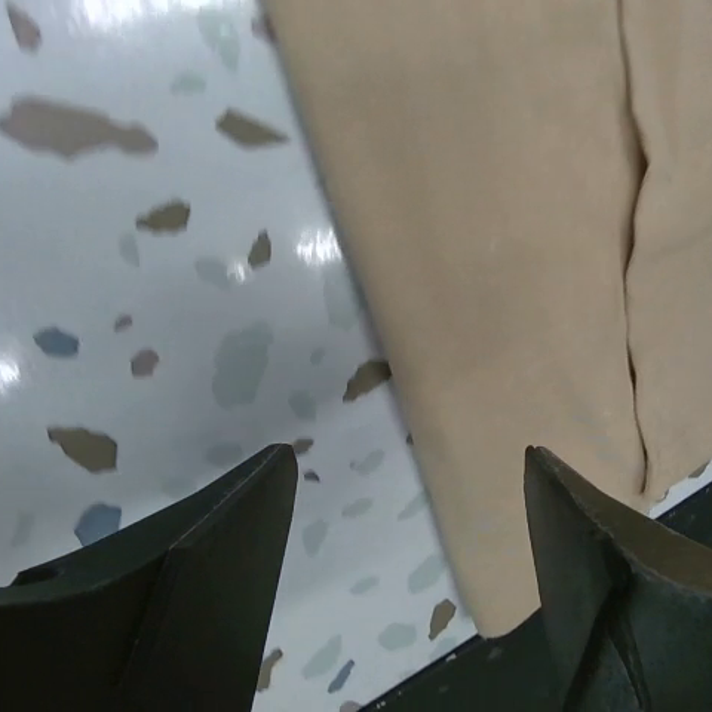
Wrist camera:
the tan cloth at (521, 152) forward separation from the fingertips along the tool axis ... 94 mm.
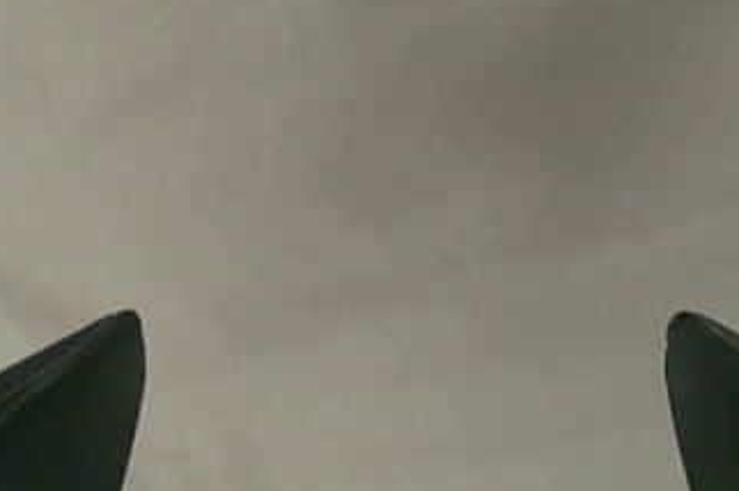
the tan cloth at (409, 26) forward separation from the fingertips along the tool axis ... 89 mm.
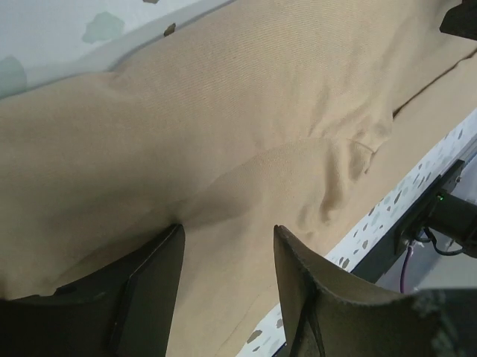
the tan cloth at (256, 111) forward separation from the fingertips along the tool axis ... 37 mm.
